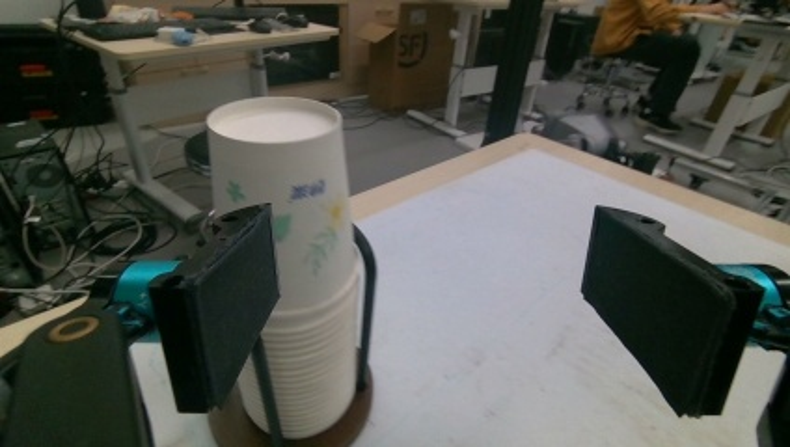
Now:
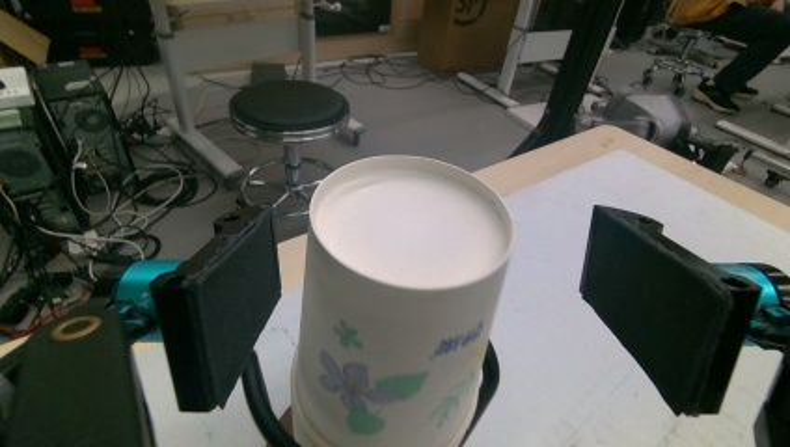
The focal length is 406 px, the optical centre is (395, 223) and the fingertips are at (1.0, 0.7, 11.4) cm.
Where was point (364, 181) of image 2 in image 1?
[253, 116]
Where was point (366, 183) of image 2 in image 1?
[254, 117]
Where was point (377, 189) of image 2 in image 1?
[261, 119]
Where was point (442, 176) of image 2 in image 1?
[308, 111]
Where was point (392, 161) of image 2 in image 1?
[272, 104]
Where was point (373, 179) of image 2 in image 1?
[255, 112]
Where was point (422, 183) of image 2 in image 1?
[288, 113]
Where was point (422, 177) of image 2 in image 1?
[289, 110]
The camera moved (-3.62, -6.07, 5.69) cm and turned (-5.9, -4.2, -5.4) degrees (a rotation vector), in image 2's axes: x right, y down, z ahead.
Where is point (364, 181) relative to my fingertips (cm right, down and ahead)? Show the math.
In image 1: (253, 116)
Lens distortion: small
With the camera's turn undone = (253, 116) rotated by (5.9, 4.2, 5.4) degrees = (294, 61)
Shift in y = 61 - 181 = -120 px
Pixels from centre = 61 - 223 = -162 px
Depth = (focal length * move down - pixels from centre * move ahead) / shift = (406 * (-6.07) - (-162) * 5.69) / (-120) = (-2464.42 - (-921.78)) / (-120) = -1542.64 / (-120) = 12.9 cm
Right of the camera = (x - centre x) * depth / focal length = (364 - 395) * 12.9 / 406 = -1.0 cm
Down from the camera = (y - centre y) * depth / focal length = (181 - 223) * 12.9 / 406 = -1.3 cm
From the fingertips = (right, down, depth) - fingertips = (-1.0, -1.3, 12.9) - (1.0, 0.7, 11.4) = (-2.0, -2.0, 1.5) cm
Between the fingers? no
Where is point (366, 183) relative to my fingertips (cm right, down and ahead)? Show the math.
In image 1: (254, 117)
Lens distortion: small
With the camera's turn undone = (254, 117) rotated by (5.9, 4.2, 5.4) degrees = (295, 62)
Shift in y = 62 - 183 = -121 px
Pixels from centre = 62 - 223 = -161 px
Depth = (focal length * move down - pixels from centre * move ahead) / shift = (406 * (-6.07) - (-161) * 5.69) / (-121) = (-2464.42 - (-916.09)) / (-121) = -1548.33 / (-121) = 12.8 cm
Right of the camera = (x - centre x) * depth / focal length = (366 - 395) * 12.8 / 406 = -0.9 cm
Down from the camera = (y - centre y) * depth / focal length = (183 - 223) * 12.8 / 406 = -1.3 cm
From the fingertips = (right, down, depth) - fingertips = (-0.9, -1.3, 12.8) - (1.0, 0.7, 11.4) = (-1.9, -2.0, 1.4) cm
Between the fingers? no
